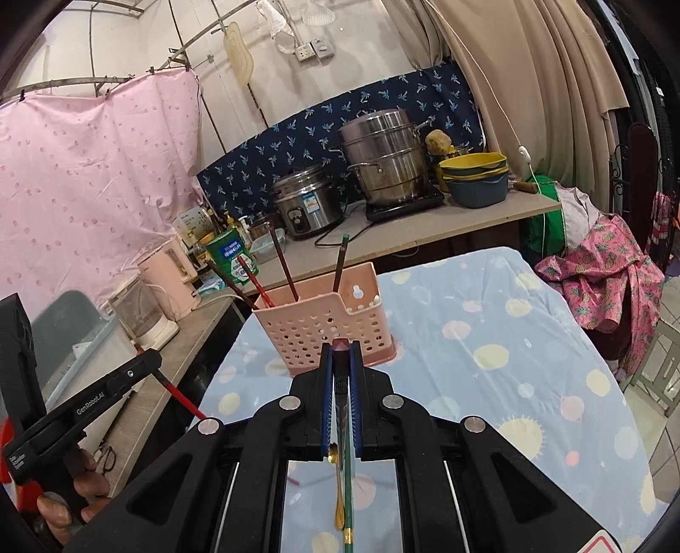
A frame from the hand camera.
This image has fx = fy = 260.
### I need the depth offset of the spot at pixel column 429, row 368 relative to the spot at pixel column 468, row 420, please. Reply in plain English.
Along the viewing axis, the spot at pixel column 429, row 368 lies beyond the spot at pixel column 468, row 420 by 29.1 cm.

### Need depth of the spot at pixel column 523, row 155 from the camera. Reply in plain English.
Along the camera's viewing axis, the spot at pixel column 523, row 155 is 63.2 cm out.

### How far off is the spot at pixel column 462, row 328 from whoever took this picture? Reply in plain English.
Measured from the camera, the spot at pixel column 462, row 328 is 39.3 cm away.

### I want the one farther from the camera, the spot at pixel column 299, row 401 or the spot at pixel column 361, row 90. Reply in plain English.
Between the spot at pixel column 299, row 401 and the spot at pixel column 361, row 90, the more distant from the lens is the spot at pixel column 361, row 90.

### Please give distance of the spot at pixel column 462, row 328 from the spot at pixel column 468, row 420. Reply in plain English.
The estimated distance from the spot at pixel column 468, row 420 to the spot at pixel column 462, row 328 is 36.6 cm.

### Camera-to-spot at pixel column 272, row 64 range? Reply in plain English.
The depth at the spot at pixel column 272, row 64 is 95.4 cm.

### Taking depth into account, what's the distance between the spot at pixel column 361, row 90 and the spot at pixel column 429, row 368? Reply in plain English.
Taking depth into account, the spot at pixel column 361, row 90 and the spot at pixel column 429, row 368 are 113.7 cm apart.

